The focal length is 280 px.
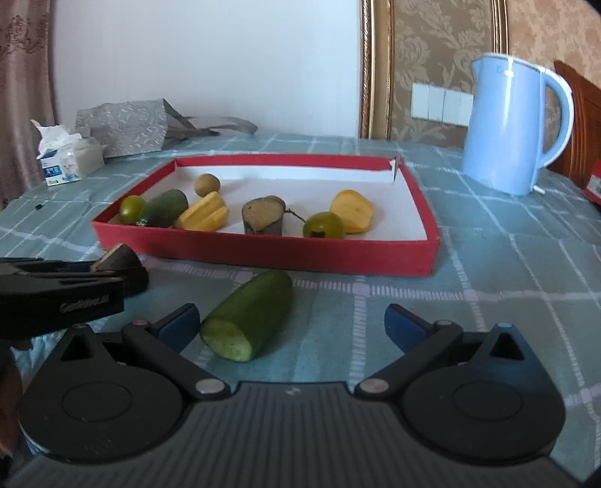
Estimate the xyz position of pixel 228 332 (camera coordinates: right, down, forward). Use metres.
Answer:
(-0.033, 0.049, 0.137)

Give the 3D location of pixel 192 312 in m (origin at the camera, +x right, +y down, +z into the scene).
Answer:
(-0.044, 0.033, 0.117)

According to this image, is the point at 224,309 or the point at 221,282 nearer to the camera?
the point at 224,309

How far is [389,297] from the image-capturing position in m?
0.190

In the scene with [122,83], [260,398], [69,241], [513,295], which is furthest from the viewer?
[122,83]

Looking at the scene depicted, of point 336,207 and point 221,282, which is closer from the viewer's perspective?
point 221,282

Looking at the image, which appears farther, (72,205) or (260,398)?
(72,205)

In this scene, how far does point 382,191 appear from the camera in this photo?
1.074ft

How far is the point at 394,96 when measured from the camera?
0.597 m

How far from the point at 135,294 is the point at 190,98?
77.0 centimetres

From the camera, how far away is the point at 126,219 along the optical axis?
0.840 feet

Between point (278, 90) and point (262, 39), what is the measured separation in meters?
0.163

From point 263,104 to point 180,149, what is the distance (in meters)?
0.327

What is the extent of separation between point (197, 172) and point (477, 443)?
0.408 m

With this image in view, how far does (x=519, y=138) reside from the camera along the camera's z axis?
31.9cm

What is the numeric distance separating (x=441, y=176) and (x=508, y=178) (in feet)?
0.403

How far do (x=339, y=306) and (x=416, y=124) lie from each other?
2.029 ft

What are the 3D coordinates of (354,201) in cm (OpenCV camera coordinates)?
(5.8, -3.4, 25.5)

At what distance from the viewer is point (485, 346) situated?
64 mm

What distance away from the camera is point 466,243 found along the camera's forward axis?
0.800 ft

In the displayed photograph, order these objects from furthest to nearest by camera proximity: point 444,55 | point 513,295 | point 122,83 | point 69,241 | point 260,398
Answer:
1. point 122,83
2. point 444,55
3. point 69,241
4. point 513,295
5. point 260,398

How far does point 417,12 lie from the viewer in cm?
46.4

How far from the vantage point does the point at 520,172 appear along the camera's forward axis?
0.339 meters
